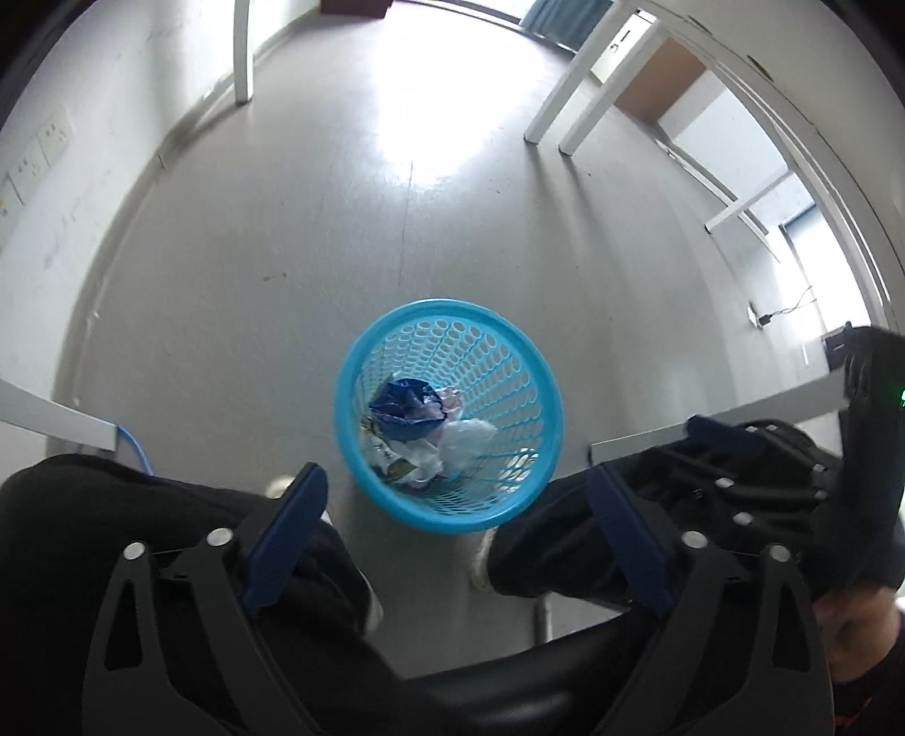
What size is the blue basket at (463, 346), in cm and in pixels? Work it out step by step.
Physical size: about 26.0 cm
Opposite edges: (364, 332), (532, 501)
Size in the image = sqrt((532 - 364)^2 + (501 - 332)^2) = 238 px
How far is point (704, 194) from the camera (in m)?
1.623
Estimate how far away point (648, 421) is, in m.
0.786
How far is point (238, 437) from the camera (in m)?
0.488
